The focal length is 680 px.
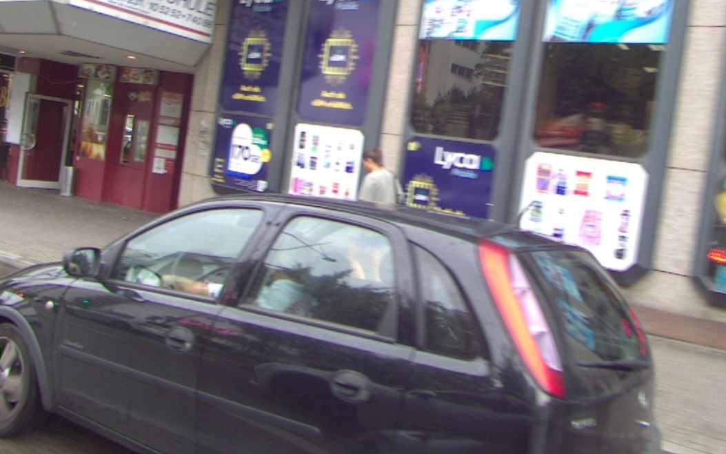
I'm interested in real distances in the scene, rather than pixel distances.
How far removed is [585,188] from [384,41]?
11.9ft

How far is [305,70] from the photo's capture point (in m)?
10.5

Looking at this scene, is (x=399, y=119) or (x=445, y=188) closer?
(x=445, y=188)

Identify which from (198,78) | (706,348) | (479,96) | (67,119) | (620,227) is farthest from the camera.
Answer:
(67,119)

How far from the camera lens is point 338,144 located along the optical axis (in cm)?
1009

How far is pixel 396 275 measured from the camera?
3.42 m

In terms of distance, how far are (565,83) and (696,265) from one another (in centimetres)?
301

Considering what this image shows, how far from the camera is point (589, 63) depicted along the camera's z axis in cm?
848

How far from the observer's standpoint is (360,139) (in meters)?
9.87

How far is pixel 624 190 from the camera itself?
739 centimetres

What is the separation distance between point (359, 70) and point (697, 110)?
4719mm

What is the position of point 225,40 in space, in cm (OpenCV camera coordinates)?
(-231, -306, 1168)

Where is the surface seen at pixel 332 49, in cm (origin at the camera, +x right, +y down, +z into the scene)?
(-44, -256, 1017)

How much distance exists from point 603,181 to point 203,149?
7406mm

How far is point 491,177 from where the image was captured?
845 centimetres

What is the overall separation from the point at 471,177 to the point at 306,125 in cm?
306

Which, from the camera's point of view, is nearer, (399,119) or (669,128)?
(669,128)

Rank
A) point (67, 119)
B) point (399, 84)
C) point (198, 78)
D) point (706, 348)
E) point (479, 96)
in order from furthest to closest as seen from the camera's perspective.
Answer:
point (67, 119) > point (198, 78) > point (479, 96) > point (399, 84) > point (706, 348)

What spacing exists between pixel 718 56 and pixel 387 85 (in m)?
4.39

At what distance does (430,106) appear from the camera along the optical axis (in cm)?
952

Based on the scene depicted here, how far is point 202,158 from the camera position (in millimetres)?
12343

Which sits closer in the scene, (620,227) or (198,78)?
(620,227)

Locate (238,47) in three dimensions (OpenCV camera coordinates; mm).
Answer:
(-2085, -2931, 11582)
